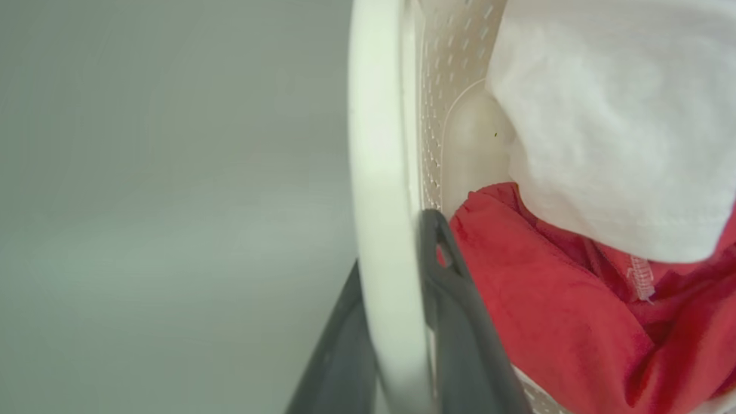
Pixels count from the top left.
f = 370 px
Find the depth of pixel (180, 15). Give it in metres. Close to 0.409 metres.
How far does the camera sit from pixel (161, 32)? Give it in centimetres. Depth: 40.7 centimetres.
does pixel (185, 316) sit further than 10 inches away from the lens Yep
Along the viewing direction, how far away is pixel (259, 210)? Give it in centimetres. I'd say 37.8 centimetres.
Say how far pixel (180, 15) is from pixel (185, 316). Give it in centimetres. 31.3 centimetres or so.
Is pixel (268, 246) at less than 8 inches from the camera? Nope
